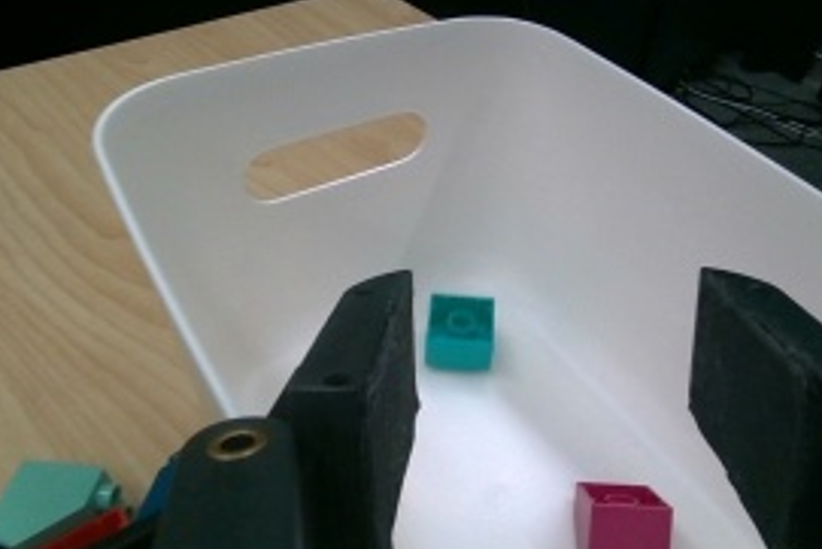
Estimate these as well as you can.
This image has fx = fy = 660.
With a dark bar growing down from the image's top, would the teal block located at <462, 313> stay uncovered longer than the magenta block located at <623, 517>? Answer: no
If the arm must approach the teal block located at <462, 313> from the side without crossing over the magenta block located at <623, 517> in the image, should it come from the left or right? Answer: left
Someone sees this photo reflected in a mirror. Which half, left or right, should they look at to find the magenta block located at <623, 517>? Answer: left
